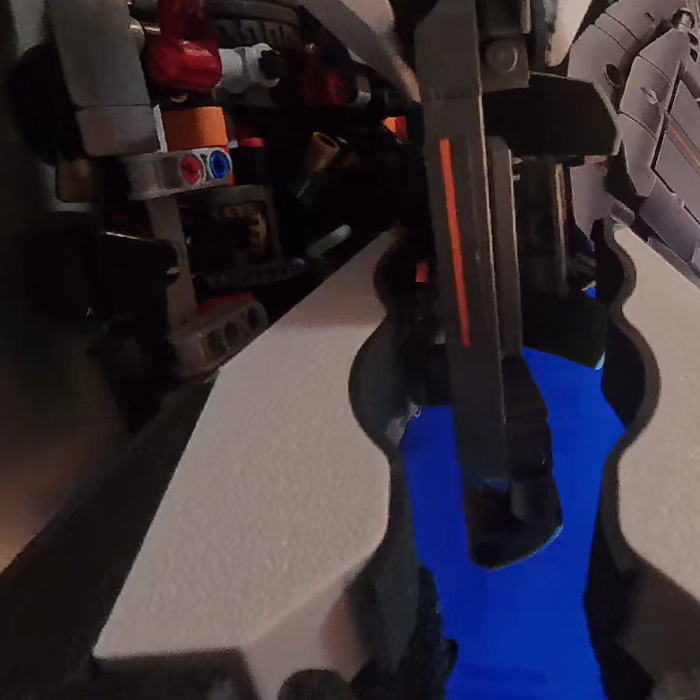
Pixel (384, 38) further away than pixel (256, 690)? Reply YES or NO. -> YES
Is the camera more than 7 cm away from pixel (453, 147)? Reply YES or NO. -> YES
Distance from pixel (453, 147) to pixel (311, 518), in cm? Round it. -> 5 cm
